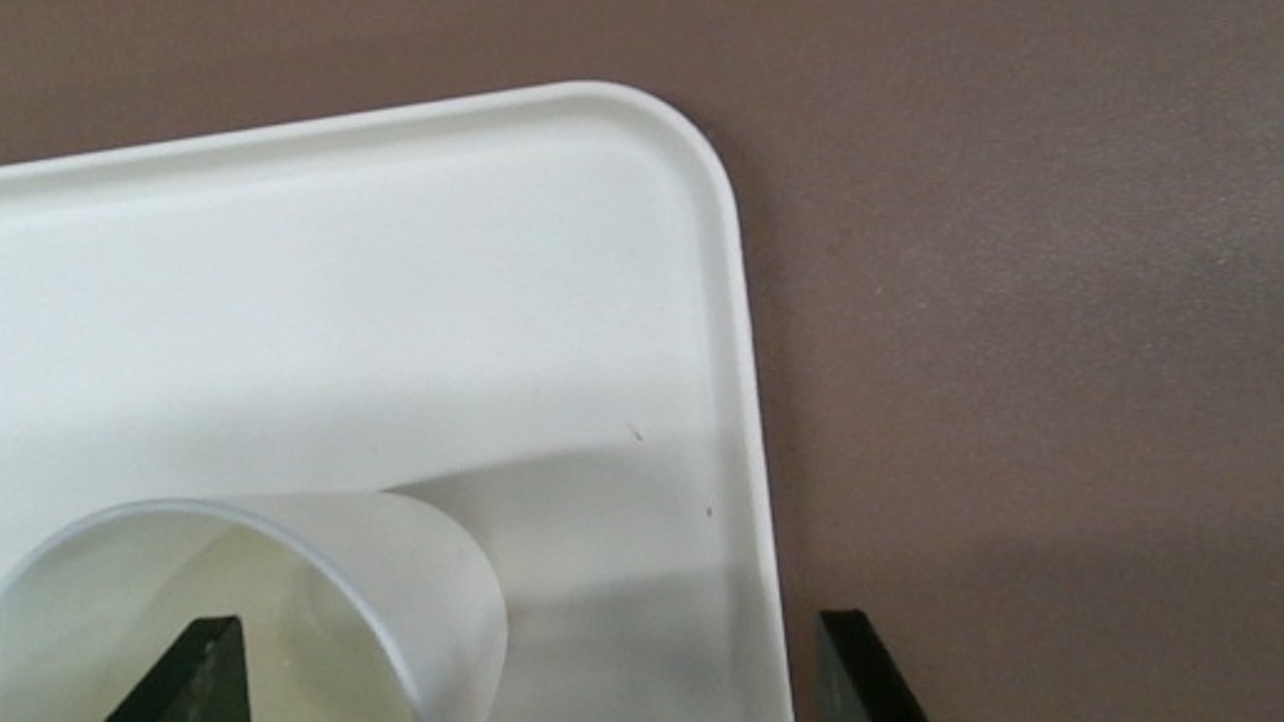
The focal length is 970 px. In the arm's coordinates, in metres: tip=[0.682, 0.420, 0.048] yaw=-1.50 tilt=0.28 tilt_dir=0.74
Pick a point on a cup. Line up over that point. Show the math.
Cup: pixel (368, 603)
Where the gripper would land: (579, 572)
Offset right in the image ≈ -0.017 m
Offset up in the image ≈ 0.010 m, ignoring height (the point only appears below the landing spot because of the viewpoint)
Image right, in the arm's axes = (cos(yaw), sin(yaw)) = (cos(-1.50), sin(-1.50)) = (0.071, -0.997)
Image up, in the arm's axes = (-sin(yaw), cos(yaw)) = (0.997, 0.071)
Move = offset right · image right + offset up · image up = -0.017 · (0.071, -0.997) + 0.010 · (0.997, 0.071) = (0.009, 0.018) m
Goal = tip + move = (0.682, 0.420) + (0.009, 0.018) = (0.691, 0.438) m
Length of the move = √(0.009² + 0.018²) = 0.02012 m
Lined up before moving (within 0.02 m)? 0.02012 ≥ 0.02, so no
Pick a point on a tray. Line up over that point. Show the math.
Tray: pixel (473, 303)
Where the gripper would land: (579, 572)
Offset right in the image ≈ -0.023 m
Offset up in the image ≈ 0.059 m
Image right, in the arm's axes = (cos(yaw), sin(yaw)) = (cos(-1.50), sin(-1.50)) = (0.071, -0.997)
Image up, in the arm's axes = (-sin(yaw), cos(yaw)) = (0.997, 0.071)
Move = offset right · image right + offset up · image up = -0.023 · (0.071, -0.997) + 0.059 · (0.997, 0.071) = (0.057, 0.027) m
Goal = tip + move = (0.682, 0.420) + (0.057, 0.027) = (0.739, 0.447) m
Length of the move = √(0.057² + 0.027²) = 0.063 m
Lined up before moving (within 0.02 m)? 0.063 ≥ 0.02, so no
